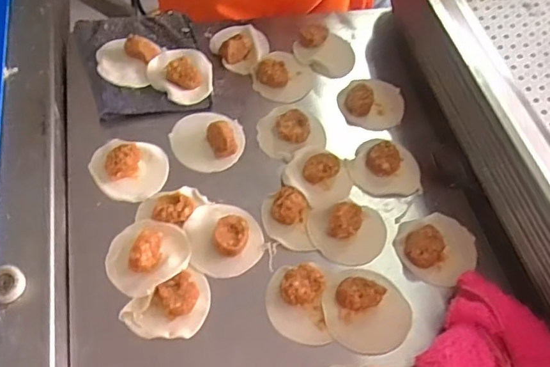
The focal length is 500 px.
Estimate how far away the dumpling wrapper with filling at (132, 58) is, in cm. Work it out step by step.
Edges: (96, 52), (161, 52)
Actual span ~ 8.0 cm
Span in pixels = 161 - 96 = 65 px
Depth = focal length * actual span / span in pixels = 500 * 8.0 / 65 = 61.5 cm
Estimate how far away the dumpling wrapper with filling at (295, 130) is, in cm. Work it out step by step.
Edges: (256, 136), (326, 137)
Actual span ~ 8.3 cm
Span in pixels = sqrt((326 - 256)**2 + (137 - 136)**2) = 70 px
Depth = focal length * actual span / span in pixels = 500 * 8.3 / 70 = 59.3 cm
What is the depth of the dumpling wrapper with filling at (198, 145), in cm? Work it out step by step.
Edges: (169, 141), (246, 141)
Actual span ~ 8.9 cm
Span in pixels = 246 - 169 = 77 px
Depth = focal length * actual span / span in pixels = 500 * 8.9 / 77 = 57.8 cm
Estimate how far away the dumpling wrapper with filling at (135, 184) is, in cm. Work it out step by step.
Edges: (88, 169), (169, 169)
Actual span ~ 9.0 cm
Span in pixels = 169 - 88 = 81 px
Depth = focal length * actual span / span in pixels = 500 * 9.0 / 81 = 55.6 cm
